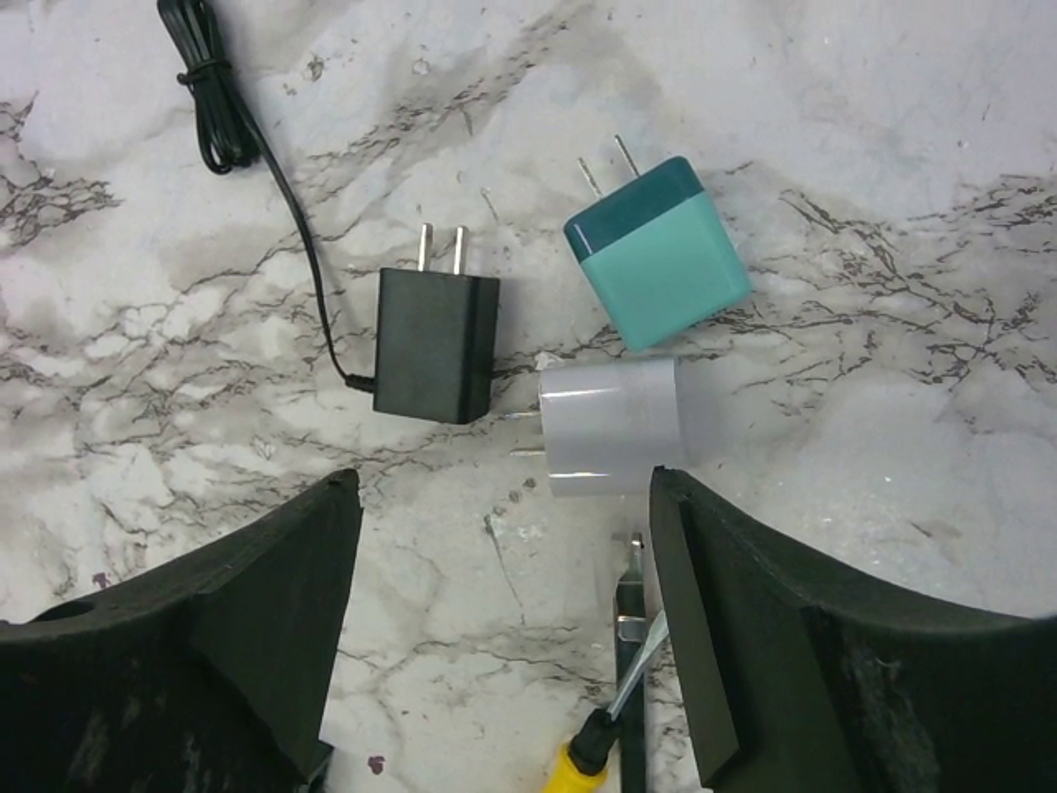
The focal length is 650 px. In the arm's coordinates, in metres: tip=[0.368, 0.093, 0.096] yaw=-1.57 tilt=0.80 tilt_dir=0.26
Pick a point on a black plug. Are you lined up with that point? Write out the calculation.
Black plug: at (435, 314)
Spot straight below the gripper: (560, 445)
Offset right in the picture ≈ -0.040 m
Offset up in the picture ≈ 0.041 m
Picture right, in the arm's axes = (cos(yaw), sin(yaw)) = (cos(-1.57), sin(-1.57)) = (0.001, -1.000)
Picture up, in the arm's axes = (-sin(yaw), cos(yaw)) = (1.000, 0.001)
Move = offset right × picture right + offset up × picture up = -0.040 × (0.001, -1.000) + 0.041 × (1.000, 0.001) = (0.041, 0.040) m
Target = tip + move = (0.368, 0.093) + (0.041, 0.040) = (0.409, 0.133) m
Distance to move = √(0.041² + 0.040²) = 0.057 m
Lined up (within 0.02 m)? 0.057 ≥ 0.02, so no
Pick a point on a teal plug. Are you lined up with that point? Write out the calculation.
Teal plug: at (651, 246)
Spot straight below the gripper: (560, 445)
Offset right in the picture ≈ 0.028 m
Offset up in the picture ≈ 0.059 m
Picture right, in the arm's axes = (cos(yaw), sin(yaw)) = (cos(-1.57), sin(-1.57)) = (0.001, -1.000)
Picture up, in the arm's axes = (-sin(yaw), cos(yaw)) = (1.000, 0.001)
Move = offset right × picture right + offset up × picture up = 0.028 × (0.001, -1.000) + 0.059 × (1.000, 0.001) = (0.059, -0.028) m
Target = tip + move = (0.368, 0.093) + (0.059, -0.028) = (0.427, 0.065) m
Distance to move = √(0.059² + (-0.028)²) = 0.065 m
Lined up (within 0.02 m)? 0.065 ≥ 0.02, so no
